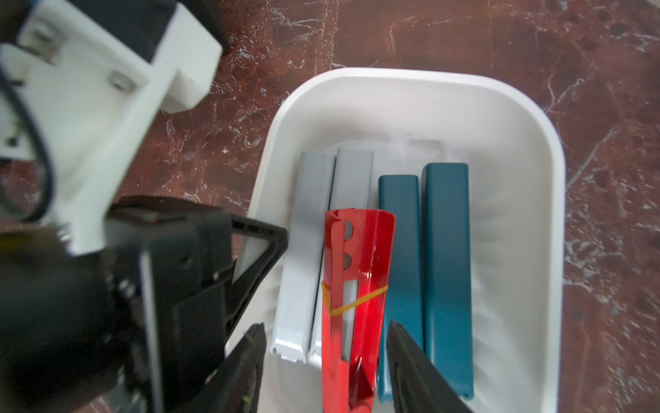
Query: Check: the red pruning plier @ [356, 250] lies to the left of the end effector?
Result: no
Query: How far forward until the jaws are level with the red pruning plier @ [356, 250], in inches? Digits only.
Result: 2.2
